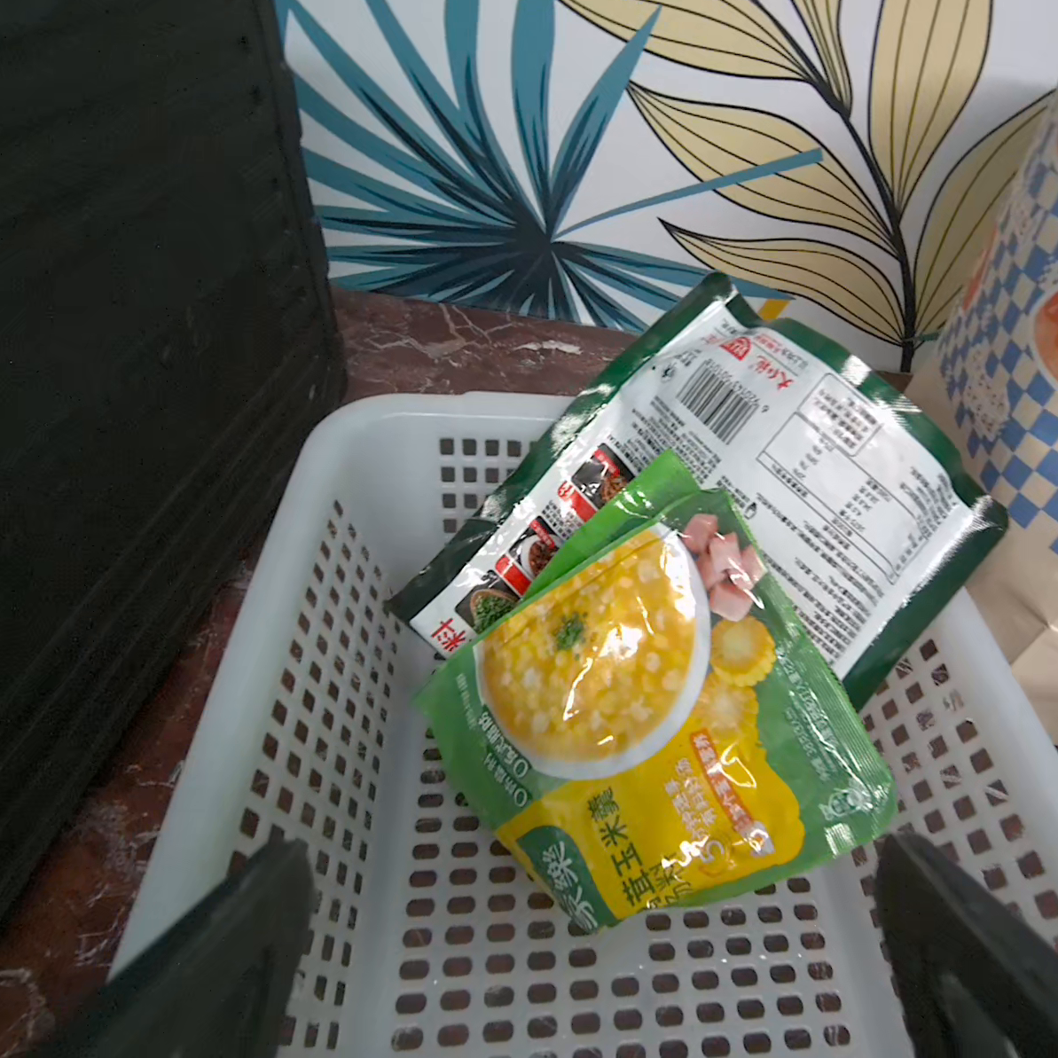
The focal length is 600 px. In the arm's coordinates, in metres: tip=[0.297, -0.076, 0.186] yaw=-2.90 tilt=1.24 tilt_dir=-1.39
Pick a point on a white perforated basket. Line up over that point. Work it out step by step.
White perforated basket: pixel (448, 963)
Where the gripper would land: (514, 1009)
Error right in the picture ≈ -0.026 m
Error up in the picture ≈ 0.013 m
Picture right, in the arm's axes = (cos(yaw), sin(yaw)) = (cos(-2.90), sin(-2.90)) = (-0.971, -0.239)
Picture up, in the arm's axes = (-sin(yaw), cos(yaw)) = (0.239, -0.971)
Move = error right × picture right + error up × picture up = -0.026 × (-0.971, -0.239) + 0.013 × (0.239, -0.971) = (0.028, -0.006) m
New position = tip + move = (0.297, -0.076) + (0.028, -0.006) = (0.325, -0.082) m
Distance to move = √(0.028² + (-0.006)²) = 0.029 m
Lined up already (within 0.02 m)? 0.029 ≥ 0.02, so no
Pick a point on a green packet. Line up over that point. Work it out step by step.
Green packet: pixel (649, 734)
Where the gripper would land: (514, 1009)
Error right in the picture ≈ 0.038 m
Error up in the picture ≈ 0.068 m
Picture right, in the arm's axes = (cos(yaw), sin(yaw)) = (cos(-2.90), sin(-2.90)) = (-0.971, -0.239)
Picture up, in the arm's axes = (-sin(yaw), cos(yaw)) = (0.239, -0.971)
Move = error right × picture right + error up × picture up = 0.038 × (-0.971, -0.239) + 0.068 × (0.239, -0.971) = (-0.021, -0.075) m
New position = tip + move = (0.297, -0.076) + (-0.021, -0.075) = (0.276, -0.151) m
Distance to move = √((-0.021)² + (-0.075)²) = 0.078 m
Lined up already (within 0.02 m)? 0.078 ≥ 0.02, so no
